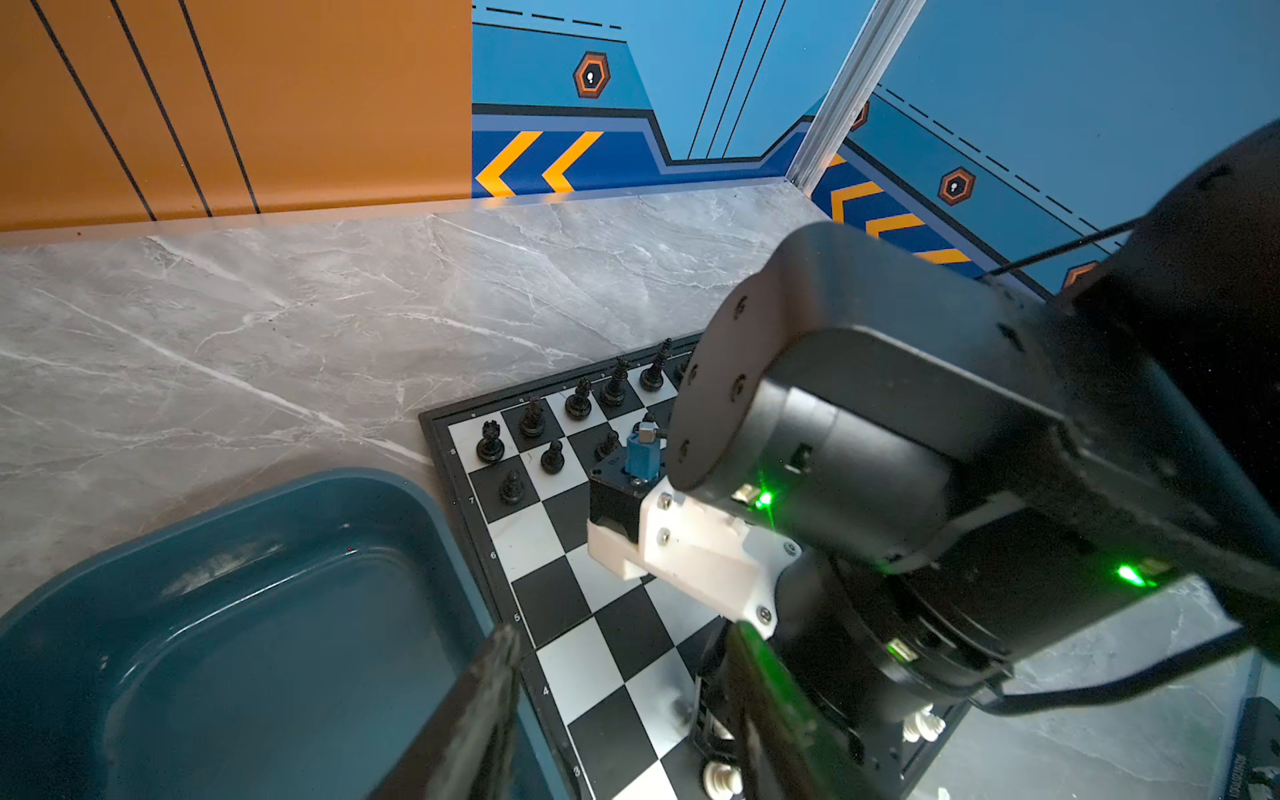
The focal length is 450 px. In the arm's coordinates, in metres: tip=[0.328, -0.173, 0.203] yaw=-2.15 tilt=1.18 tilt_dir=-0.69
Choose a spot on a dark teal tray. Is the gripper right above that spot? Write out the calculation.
Dark teal tray: pixel (207, 624)
Where the gripper would land: (524, 741)
Error right in the image ≈ -0.162 m
Error up in the image ≈ 0.042 m
Image right, in the arm's axes = (cos(yaw), sin(yaw)) = (cos(-2.15), sin(-2.15)) = (-0.547, -0.837)
Image up, in the arm's axes = (-sin(yaw), cos(yaw)) = (0.837, -0.547)
Move = error right × image right + error up × image up = -0.162 × (-0.547, -0.837) + 0.042 × (0.837, -0.547) = (0.124, 0.113) m
Goal = tip + move = (0.328, -0.173) + (0.124, 0.113) = (0.452, -0.060) m
Distance to move = √(0.124² + 0.113²) = 0.168 m
Lined up (within 0.02 m)? 0.168 ≥ 0.02, so no
